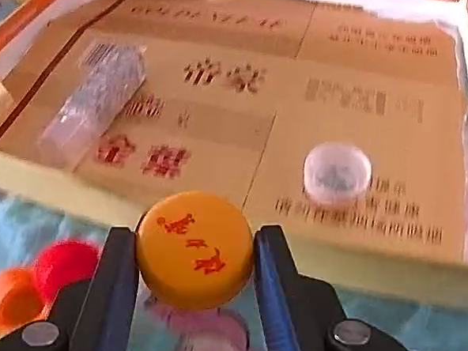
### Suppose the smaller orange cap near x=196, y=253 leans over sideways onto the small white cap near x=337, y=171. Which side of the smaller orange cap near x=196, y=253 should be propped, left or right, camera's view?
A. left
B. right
B

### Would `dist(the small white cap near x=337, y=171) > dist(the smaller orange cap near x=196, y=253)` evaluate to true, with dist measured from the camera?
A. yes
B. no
A

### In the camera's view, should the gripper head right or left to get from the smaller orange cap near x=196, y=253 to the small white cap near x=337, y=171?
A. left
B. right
B

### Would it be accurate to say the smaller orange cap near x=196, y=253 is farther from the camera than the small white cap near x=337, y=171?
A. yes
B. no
B

